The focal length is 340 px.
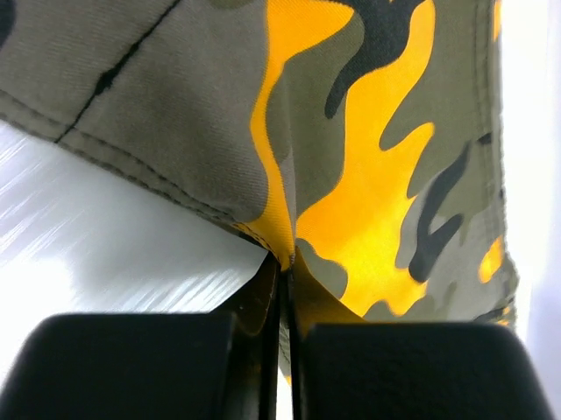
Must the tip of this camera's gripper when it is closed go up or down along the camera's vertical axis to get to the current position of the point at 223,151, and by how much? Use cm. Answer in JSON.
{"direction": "up", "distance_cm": 3.8}

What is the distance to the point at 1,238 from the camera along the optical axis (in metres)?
0.091

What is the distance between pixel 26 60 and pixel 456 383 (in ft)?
0.349

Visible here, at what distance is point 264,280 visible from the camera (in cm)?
10.2

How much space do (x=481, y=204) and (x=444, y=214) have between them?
0.044 m

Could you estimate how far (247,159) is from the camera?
11.5 centimetres

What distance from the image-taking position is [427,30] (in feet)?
0.483

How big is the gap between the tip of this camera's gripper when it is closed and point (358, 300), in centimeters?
6.2

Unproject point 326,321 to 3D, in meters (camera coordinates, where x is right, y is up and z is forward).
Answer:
(0.009, -0.023, 0.072)

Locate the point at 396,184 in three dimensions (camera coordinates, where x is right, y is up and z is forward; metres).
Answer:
(0.056, 0.014, 0.172)

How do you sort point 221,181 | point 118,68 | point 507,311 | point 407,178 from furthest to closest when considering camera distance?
point 507,311
point 407,178
point 221,181
point 118,68

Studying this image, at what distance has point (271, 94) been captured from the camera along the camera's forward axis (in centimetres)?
11.8

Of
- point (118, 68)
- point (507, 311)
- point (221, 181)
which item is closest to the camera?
point (118, 68)

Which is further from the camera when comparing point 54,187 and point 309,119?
point 309,119

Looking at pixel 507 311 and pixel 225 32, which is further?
pixel 507 311

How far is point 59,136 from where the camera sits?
3.55 inches

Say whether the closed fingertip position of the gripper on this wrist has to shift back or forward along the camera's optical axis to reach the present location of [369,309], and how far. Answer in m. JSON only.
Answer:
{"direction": "forward", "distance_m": 0.043}

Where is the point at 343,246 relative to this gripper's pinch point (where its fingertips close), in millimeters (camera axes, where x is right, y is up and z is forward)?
(29, 2, 15)

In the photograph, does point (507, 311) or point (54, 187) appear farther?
point (507, 311)

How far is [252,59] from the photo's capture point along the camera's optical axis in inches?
4.36

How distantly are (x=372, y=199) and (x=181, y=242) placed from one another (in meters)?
0.091

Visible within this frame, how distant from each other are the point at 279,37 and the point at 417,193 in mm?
113

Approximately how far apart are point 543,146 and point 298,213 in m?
0.253

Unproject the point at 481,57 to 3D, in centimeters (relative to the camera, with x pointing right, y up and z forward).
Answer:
(10.0, 7.9, 17.4)

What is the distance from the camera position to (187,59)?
0.098 metres

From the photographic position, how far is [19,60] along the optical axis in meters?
0.081

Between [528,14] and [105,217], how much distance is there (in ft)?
0.782
